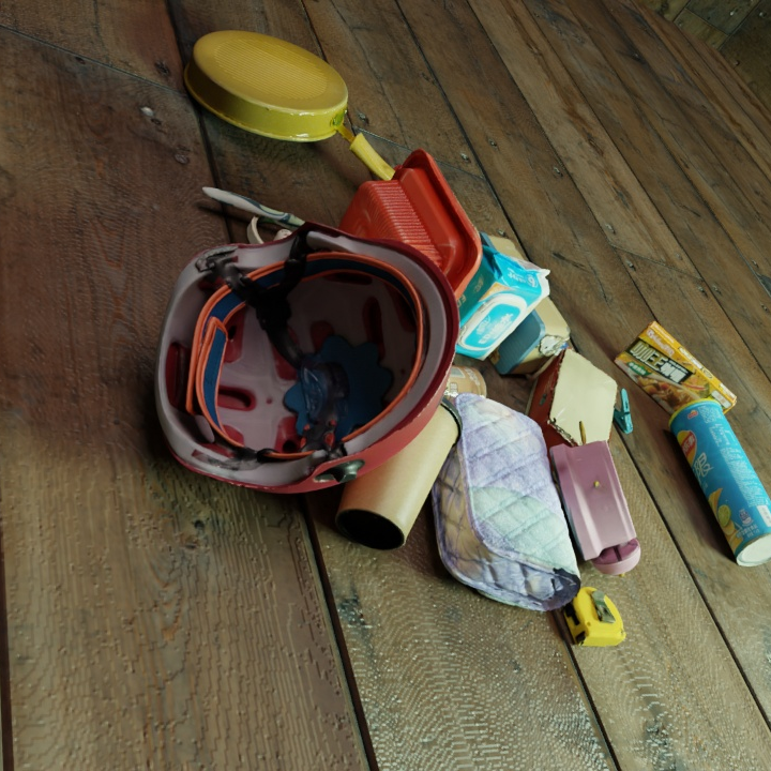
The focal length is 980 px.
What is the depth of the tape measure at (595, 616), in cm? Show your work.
Opposite edges: (564, 616), (620, 616)
Physical span across the view ≈ 5.3 cm
Apparent span = 620 - 564 = 56 px
Depth = focal length · physical span / apparent span = 980 · 5.3 / 56 = 92.8 cm
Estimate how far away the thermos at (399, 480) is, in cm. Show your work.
Opposite edges: (442, 399), (366, 547)
Physical span across the view ≈ 14.3 cm
Apparent span = √((442 - 366)² + (547 - 399)²) = 166 px
Depth = focal length · physical span / apparent span = 980 · 14.3 / 166 = 84.4 cm
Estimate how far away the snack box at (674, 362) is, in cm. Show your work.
Opposite edges: (641, 332), (726, 413)
Physical span across the view ≈ 15.8 cm
Apparent span = √((726 - 641)² + (413 - 332)²) = 117 px
Depth = focal length · physical span / apparent span = 980 · 15.8 / 117 = 132.3 cm
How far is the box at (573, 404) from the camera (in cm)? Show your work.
Opposite edges: (570, 348), (570, 446)
Physical span across the view ≈ 11.1 cm
Apparent span = 446 - 348 = 98 px
Depth = focal length · physical span / apparent span = 980 · 11.1 / 98 = 111.0 cm
